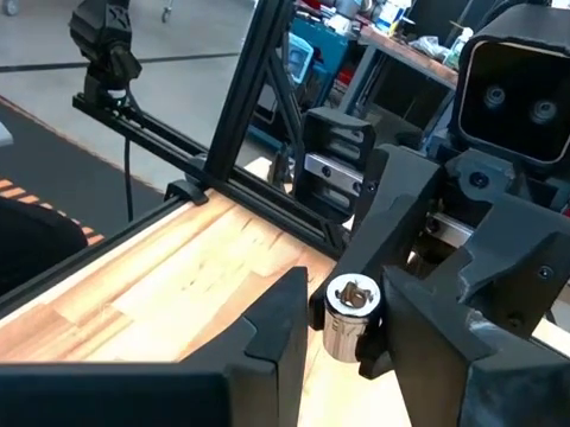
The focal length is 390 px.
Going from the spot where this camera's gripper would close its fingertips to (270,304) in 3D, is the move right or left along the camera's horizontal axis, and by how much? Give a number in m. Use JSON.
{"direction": "left", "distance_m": 0.019}

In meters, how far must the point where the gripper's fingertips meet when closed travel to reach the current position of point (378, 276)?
0.024

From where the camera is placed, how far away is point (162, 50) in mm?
3281

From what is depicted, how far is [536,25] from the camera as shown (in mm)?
133

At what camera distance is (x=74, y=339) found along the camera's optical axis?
35.1cm

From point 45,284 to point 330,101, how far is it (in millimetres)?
2329

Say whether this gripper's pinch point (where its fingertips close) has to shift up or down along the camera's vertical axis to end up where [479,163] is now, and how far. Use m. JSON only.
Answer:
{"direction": "up", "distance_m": 0.039}

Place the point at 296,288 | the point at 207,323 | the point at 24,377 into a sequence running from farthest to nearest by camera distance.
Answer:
the point at 207,323 → the point at 296,288 → the point at 24,377

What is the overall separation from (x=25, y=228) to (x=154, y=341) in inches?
13.83

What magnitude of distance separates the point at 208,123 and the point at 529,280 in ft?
8.467

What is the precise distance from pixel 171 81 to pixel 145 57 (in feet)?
1.125

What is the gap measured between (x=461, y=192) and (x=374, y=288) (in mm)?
79

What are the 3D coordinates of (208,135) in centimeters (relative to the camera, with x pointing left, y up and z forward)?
(47.5, 48.8, 244.5)

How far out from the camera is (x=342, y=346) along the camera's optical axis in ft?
0.343

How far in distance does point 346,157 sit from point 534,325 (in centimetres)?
11.3

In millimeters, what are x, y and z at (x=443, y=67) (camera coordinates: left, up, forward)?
(-816, 753, 1928)

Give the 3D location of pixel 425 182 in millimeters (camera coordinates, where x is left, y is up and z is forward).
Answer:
(-53, 12, 142)

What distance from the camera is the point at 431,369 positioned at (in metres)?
0.069

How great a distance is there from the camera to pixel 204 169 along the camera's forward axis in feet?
2.005

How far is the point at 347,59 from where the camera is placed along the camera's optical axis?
2234 mm

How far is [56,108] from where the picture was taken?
2.035 metres

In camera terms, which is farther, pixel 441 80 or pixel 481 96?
pixel 441 80

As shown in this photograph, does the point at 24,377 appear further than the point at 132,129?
No

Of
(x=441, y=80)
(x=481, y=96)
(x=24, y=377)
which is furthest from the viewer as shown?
(x=441, y=80)

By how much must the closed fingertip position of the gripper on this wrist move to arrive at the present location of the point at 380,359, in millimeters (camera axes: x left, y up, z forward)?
(-10, -22, -3)

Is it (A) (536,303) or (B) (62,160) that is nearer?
(A) (536,303)

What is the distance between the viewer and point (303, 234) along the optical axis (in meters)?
0.596
